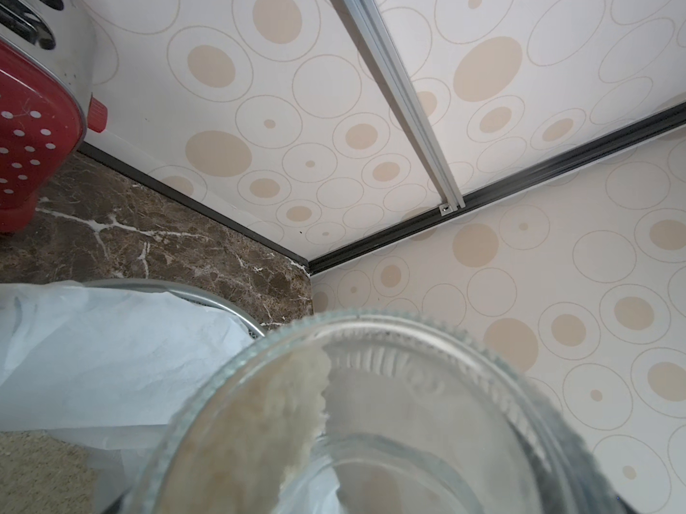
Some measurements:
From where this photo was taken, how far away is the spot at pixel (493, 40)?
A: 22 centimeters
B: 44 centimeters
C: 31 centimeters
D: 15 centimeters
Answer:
B: 44 centimeters
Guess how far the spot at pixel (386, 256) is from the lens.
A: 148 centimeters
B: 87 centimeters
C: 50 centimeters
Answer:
B: 87 centimeters
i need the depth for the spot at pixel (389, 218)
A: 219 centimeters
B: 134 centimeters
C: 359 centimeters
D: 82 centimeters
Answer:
D: 82 centimeters
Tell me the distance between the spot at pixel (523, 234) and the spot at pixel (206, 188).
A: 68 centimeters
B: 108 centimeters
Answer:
A: 68 centimeters
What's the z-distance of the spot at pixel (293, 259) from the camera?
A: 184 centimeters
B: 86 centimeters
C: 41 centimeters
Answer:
B: 86 centimeters
